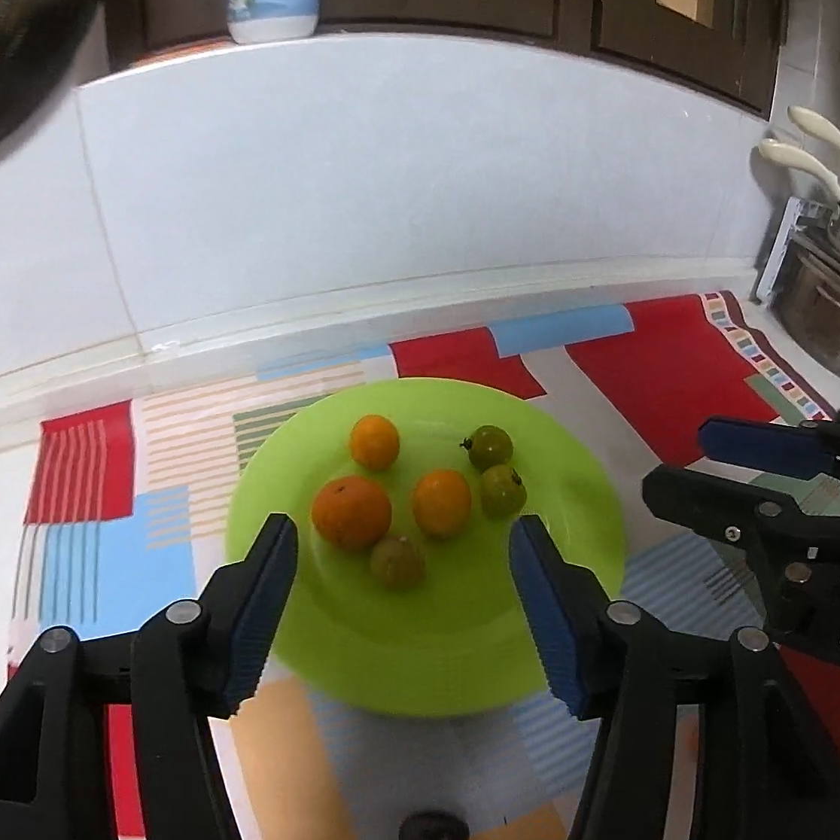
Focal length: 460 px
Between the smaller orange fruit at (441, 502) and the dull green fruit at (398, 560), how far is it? Going straight from the dull green fruit at (398, 560) to the smaller orange fruit at (441, 502) covers 1.6 in.
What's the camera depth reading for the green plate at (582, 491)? The range from the camera to the green plate at (582, 491) is 10.1 in.
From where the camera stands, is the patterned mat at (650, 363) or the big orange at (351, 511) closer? When the patterned mat at (650, 363) and the big orange at (351, 511) are compared by distance to the camera, the closer is the big orange.
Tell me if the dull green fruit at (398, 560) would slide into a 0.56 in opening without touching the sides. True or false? False.
